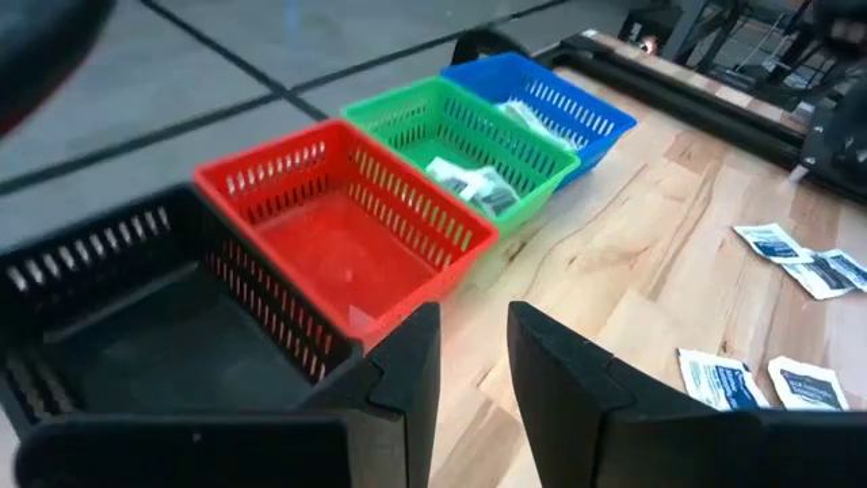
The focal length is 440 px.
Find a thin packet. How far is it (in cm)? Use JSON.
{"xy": [718, 377], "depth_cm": 28.3}
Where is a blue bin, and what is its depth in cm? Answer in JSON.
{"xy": [504, 79], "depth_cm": 45.6}
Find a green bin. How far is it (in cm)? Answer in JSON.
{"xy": [426, 117], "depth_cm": 39.4}
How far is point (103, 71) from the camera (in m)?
1.951
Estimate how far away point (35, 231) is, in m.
1.307
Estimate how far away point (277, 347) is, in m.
0.245
